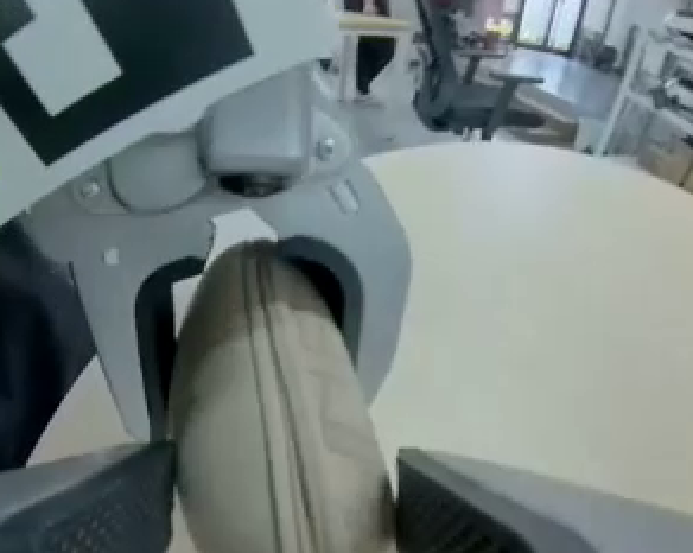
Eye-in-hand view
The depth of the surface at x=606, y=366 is 23 centimeters.
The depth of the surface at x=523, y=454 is 18 centimeters.
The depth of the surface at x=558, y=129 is 275 centimeters.
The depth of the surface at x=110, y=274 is 11 centimeters.
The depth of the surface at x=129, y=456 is 6 centimeters.
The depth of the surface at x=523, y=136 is 270 centimeters.
